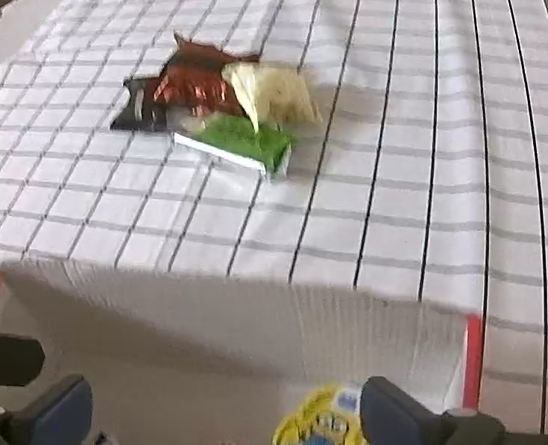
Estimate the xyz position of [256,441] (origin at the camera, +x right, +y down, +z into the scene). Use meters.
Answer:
(-0.009, 0.134, 0.323)

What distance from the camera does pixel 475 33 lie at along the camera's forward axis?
561mm

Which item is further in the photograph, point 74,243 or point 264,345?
point 74,243

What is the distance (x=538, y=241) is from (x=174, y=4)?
536 mm

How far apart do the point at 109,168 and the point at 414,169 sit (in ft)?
0.904

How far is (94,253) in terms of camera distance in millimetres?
441

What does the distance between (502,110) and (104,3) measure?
0.557m

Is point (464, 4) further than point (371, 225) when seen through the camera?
Yes

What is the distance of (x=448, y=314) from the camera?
0.248 meters

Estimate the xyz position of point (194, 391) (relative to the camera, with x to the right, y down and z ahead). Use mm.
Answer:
(-51, 110, 349)

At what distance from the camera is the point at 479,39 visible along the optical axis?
0.553 meters

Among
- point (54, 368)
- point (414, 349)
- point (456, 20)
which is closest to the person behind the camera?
point (414, 349)

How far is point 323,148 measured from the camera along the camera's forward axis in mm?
477

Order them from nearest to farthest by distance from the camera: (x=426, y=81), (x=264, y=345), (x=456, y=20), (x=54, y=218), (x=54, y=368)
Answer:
(x=264, y=345), (x=54, y=368), (x=54, y=218), (x=426, y=81), (x=456, y=20)

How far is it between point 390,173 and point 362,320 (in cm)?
20.6

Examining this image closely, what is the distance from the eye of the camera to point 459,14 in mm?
589

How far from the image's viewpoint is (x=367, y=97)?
0.513 m

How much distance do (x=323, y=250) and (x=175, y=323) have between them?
0.454ft

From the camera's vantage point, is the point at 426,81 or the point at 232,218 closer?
the point at 232,218

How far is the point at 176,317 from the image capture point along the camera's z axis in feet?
1.017

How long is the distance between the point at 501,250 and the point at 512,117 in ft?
0.505

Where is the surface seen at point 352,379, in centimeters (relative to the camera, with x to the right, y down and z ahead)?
(4.8, 9.4, 32.6)

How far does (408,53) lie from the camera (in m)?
0.551
